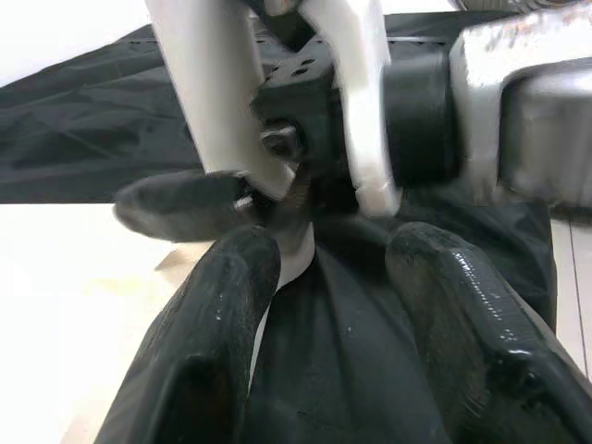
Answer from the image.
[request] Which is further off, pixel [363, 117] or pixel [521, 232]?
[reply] Pixel [521, 232].
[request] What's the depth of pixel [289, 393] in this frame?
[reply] 6.4 inches.
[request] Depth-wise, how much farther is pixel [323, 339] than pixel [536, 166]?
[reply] 3.3 inches.
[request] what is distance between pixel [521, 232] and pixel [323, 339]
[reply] 5.0 inches.
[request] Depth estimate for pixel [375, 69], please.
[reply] 4.3 inches.
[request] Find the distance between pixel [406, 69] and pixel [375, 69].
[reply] 0.4 inches.
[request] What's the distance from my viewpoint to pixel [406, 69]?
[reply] 4.1 inches.
